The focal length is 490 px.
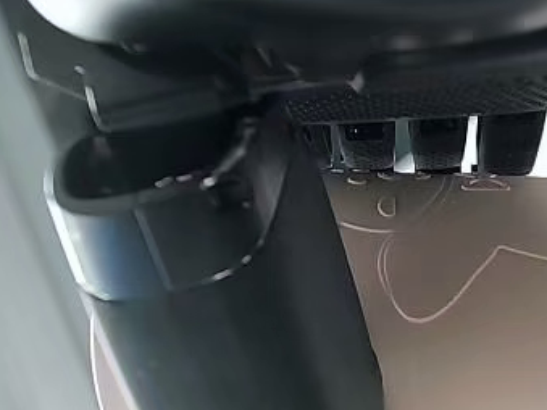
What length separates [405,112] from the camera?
0.076m

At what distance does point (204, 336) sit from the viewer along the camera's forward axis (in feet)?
0.203

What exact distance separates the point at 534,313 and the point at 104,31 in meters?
0.083

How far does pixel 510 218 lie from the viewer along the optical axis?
0.312 ft

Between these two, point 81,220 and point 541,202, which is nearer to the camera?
point 81,220

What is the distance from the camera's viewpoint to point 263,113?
0.063 meters

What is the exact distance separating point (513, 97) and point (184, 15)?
46mm

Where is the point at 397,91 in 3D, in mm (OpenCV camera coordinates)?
(17, -15, 65)

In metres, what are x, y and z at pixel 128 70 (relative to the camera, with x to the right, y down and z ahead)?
(-0.016, -0.016, 0.063)

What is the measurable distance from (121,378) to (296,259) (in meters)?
0.027

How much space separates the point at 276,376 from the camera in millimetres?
64

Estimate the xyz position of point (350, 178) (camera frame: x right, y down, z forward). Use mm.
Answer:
(18, -6, 112)

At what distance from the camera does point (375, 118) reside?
8.1cm

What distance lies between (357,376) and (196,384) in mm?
27

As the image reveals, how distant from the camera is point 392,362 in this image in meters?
0.087

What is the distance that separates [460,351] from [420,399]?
0.012 m

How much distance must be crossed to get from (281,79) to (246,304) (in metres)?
0.028

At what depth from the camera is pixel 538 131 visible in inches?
4.54

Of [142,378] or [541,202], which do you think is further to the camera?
[541,202]

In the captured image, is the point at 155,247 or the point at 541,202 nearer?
the point at 155,247

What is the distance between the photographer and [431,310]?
0.089 meters
